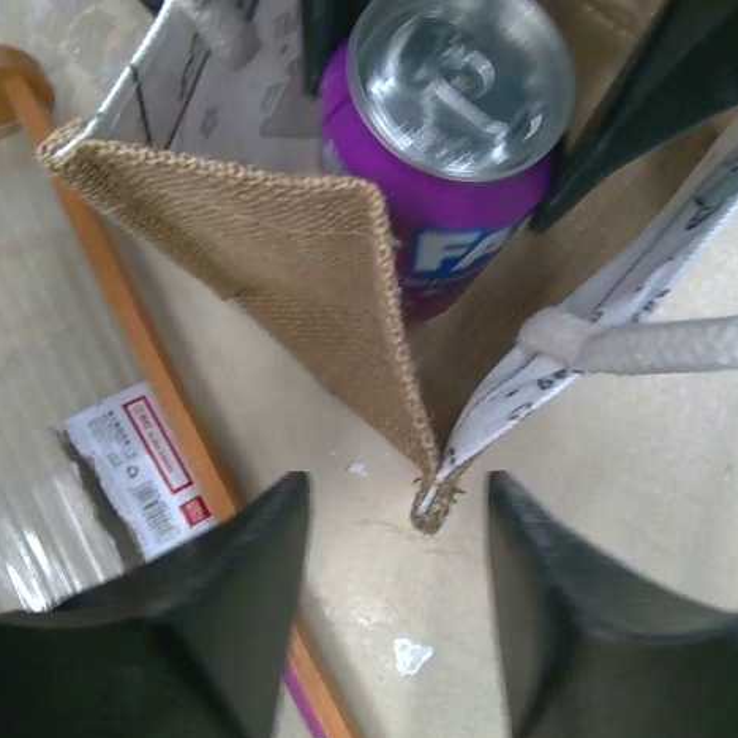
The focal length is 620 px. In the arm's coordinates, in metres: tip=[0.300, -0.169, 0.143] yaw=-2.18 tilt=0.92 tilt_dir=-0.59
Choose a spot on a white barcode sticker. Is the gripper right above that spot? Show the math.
White barcode sticker: pixel (124, 435)
Spot straight below the gripper: (415, 466)
Gap right in the picture ≈ -0.118 m
Gap up in the picture ≈ 0.013 m
Picture right, in the arm's axes = (cos(yaw), sin(yaw)) = (cos(-2.18), sin(-2.18)) = (-0.572, -0.820)
Picture up, in the arm's axes = (-sin(yaw), cos(yaw)) = (0.820, -0.572)
Move = gap right × picture right + gap up × picture up = -0.118 × (-0.572, -0.820) + 0.013 × (0.820, -0.572) = (0.078, 0.089) m
Goal = tip + move = (0.300, -0.169) + (0.078, 0.089) = (0.378, -0.080) m
Length of the move = √(0.078² + 0.089²) = 0.118 m
Lined up (within 0.02 m)? 0.118 ≥ 0.02, so no
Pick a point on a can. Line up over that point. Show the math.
Can: pixel (449, 94)
Spot straight below the gripper: (415, 466)
Gap right in the picture ≈ 0.013 m
Gap up in the picture ≈ 0.092 m
Picture right, in the arm's axes = (cos(yaw), sin(yaw)) = (cos(-2.18), sin(-2.18)) = (-0.572, -0.820)
Picture up, in the arm's axes = (-sin(yaw), cos(yaw)) = (0.820, -0.572)
Move = gap right × picture right + gap up × picture up = 0.013 × (-0.572, -0.820) + 0.092 × (0.820, -0.572) = (0.068, -0.063) m
Goal = tip + move = (0.300, -0.169) + (0.068, -0.063) = (0.368, -0.232) m
Length of the move = √(0.068² + (-0.063)²) = 0.093 m
Lined up to begin with (within 0.02 m)? 0.093 ≥ 0.02, so no
